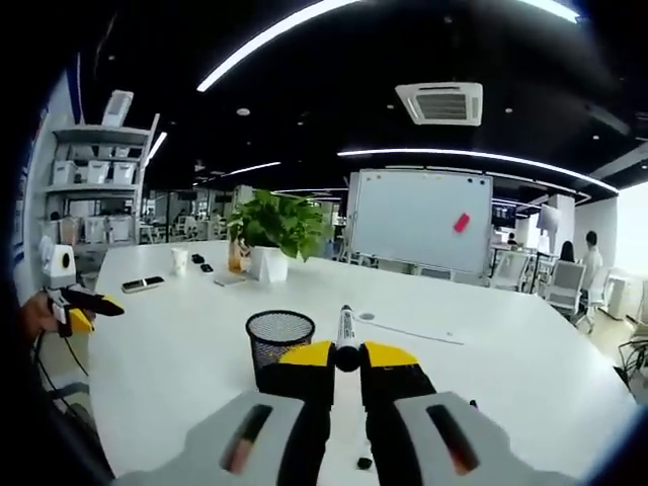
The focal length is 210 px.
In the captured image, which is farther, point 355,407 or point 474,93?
point 474,93

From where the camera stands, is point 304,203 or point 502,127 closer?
point 304,203

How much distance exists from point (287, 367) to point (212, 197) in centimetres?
618.4

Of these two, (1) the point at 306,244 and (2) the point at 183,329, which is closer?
(2) the point at 183,329

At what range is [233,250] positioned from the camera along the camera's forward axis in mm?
813

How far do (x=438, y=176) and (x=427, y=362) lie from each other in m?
1.151

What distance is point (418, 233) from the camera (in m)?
1.245

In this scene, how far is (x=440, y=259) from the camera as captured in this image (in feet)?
3.858

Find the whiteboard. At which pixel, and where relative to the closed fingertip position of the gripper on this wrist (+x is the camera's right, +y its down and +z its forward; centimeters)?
[420, 218], offset (49.3, -23.7, 110.7)

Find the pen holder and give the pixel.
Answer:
[279, 336]

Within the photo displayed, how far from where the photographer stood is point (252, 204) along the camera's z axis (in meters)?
0.693

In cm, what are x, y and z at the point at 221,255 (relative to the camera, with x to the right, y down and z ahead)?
(-68.4, 4.6, 111.2)

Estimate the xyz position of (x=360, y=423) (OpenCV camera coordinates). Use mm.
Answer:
(27, 211, 190)

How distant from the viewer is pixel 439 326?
18.28 inches

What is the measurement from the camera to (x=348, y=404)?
0.224m

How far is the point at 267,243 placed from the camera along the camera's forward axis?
2.248 ft

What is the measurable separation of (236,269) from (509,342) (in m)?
0.981

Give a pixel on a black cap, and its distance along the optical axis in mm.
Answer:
[347,358], 102 mm

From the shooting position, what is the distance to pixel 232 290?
60.4 cm

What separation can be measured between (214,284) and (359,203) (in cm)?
108.3
